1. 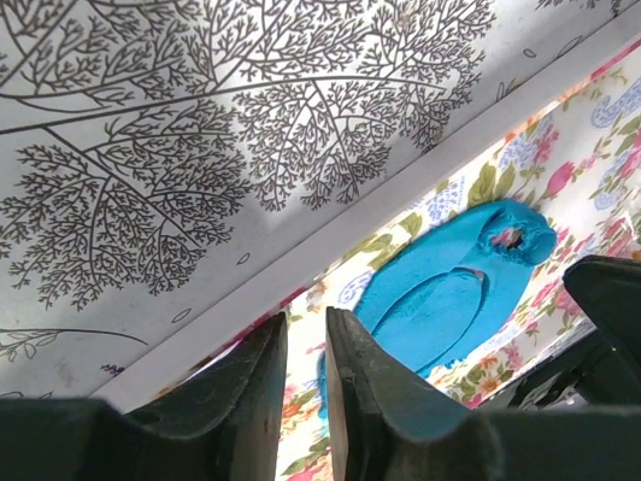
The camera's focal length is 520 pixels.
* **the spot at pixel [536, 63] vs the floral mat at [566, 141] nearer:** The spot at pixel [536, 63].
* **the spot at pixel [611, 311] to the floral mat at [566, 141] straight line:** 0.061 meters.
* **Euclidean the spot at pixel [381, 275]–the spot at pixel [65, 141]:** 0.103 meters.
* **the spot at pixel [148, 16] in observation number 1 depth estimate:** 0.081 meters.
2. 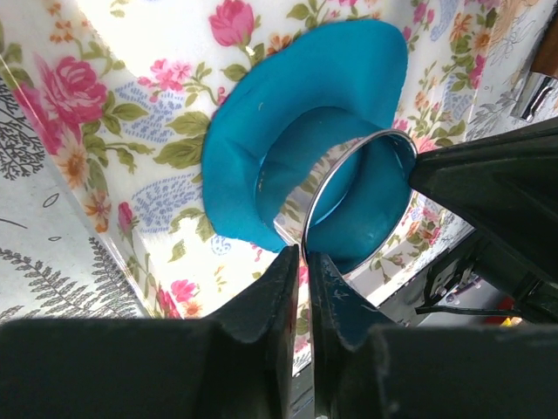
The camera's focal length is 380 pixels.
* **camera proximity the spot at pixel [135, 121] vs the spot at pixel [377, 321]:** The spot at pixel [377, 321].
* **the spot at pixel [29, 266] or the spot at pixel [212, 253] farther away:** The spot at pixel [212, 253].
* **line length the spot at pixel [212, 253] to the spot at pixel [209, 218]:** 0.022 meters.
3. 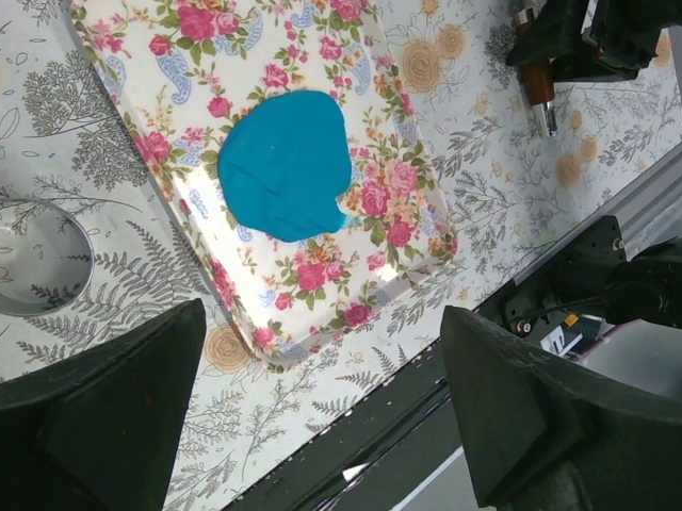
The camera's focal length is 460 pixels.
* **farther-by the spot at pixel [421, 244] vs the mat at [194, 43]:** 0.110 meters.
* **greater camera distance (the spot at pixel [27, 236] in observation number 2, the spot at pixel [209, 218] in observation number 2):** The spot at pixel [209, 218] in observation number 2.
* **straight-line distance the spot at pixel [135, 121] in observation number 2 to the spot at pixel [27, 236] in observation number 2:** 0.050 meters.
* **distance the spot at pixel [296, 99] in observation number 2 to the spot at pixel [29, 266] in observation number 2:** 0.112 meters.
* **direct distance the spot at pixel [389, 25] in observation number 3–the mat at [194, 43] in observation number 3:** 0.168 meters.
